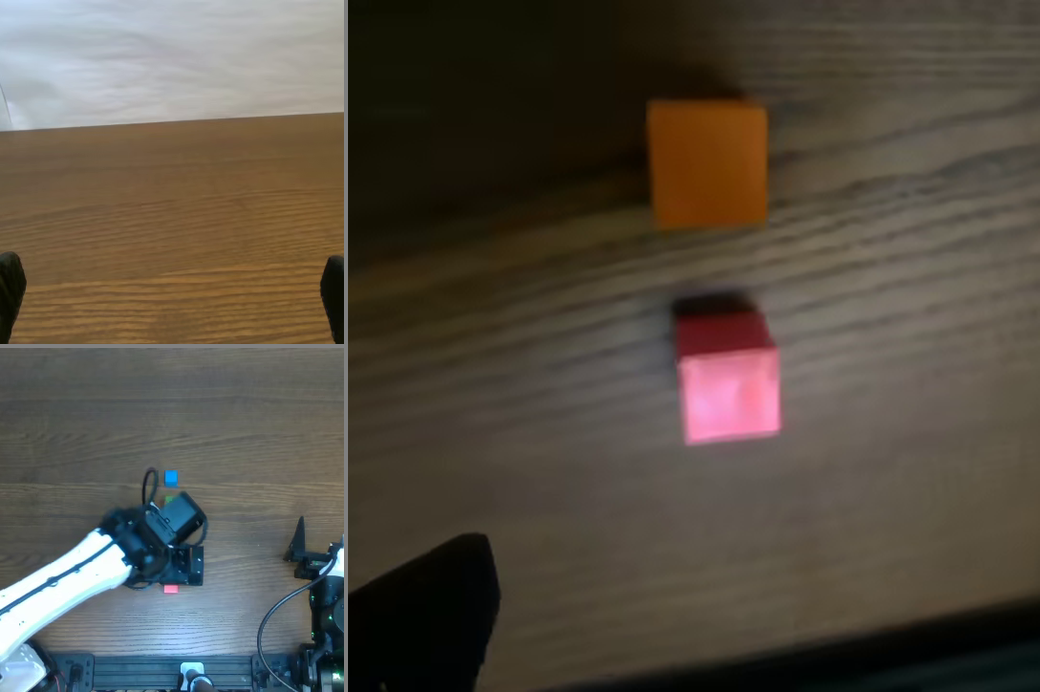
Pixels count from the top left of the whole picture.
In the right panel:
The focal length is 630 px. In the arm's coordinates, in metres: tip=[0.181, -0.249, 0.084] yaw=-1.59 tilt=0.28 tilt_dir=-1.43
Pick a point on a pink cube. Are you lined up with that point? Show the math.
Pink cube: at (729, 392)
Where the gripper would land: (727, 378)
Offset right in the image: about 0.000 m
Offset up in the image: about -0.004 m
Image right, in the arm's axes = (cos(yaw), sin(yaw)) = (cos(-1.59), sin(-1.59)) = (-0.019, -1.000)
Image up, in the arm's axes = (-sin(yaw), cos(yaw)) = (1.000, -0.019)
Move = offset right * image right + offset up * image up = 0.000 * (-0.019, -1.000) + (-0.004) * (1.000, -0.019) = (-0.004, 0.000) m
New position = tip + move = (0.181, -0.249) + (-0.004, 0.000) = (0.177, -0.249) m
Length of the move = sqrt((-0.004)^2 + 0.000^2) = 0.004 m
Lined up (within 0.02 m)? 0.004 < 0.02, so yes
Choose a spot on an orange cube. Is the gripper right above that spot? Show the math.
Orange cube: at (705, 162)
Where the gripper would land: (727, 378)
Offset right in the image: about -0.002 m
Offset up in the image: about 0.054 m
Image right, in the arm's axes = (cos(yaw), sin(yaw)) = (cos(-1.59), sin(-1.59)) = (-0.019, -1.000)
Image up, in the arm's axes = (-sin(yaw), cos(yaw)) = (1.000, -0.019)
Move = offset right * image right + offset up * image up = -0.002 * (-0.019, -1.000) + 0.054 * (1.000, -0.019) = (0.054, 0.001) m
New position = tip + move = (0.181, -0.249) + (0.054, 0.001) = (0.235, -0.248) m
Length of the move = sqrt(0.054^2 + 0.001^2) = 0.054 m
Lined up (within 0.02 m)? 0.054 >= 0.02, so no
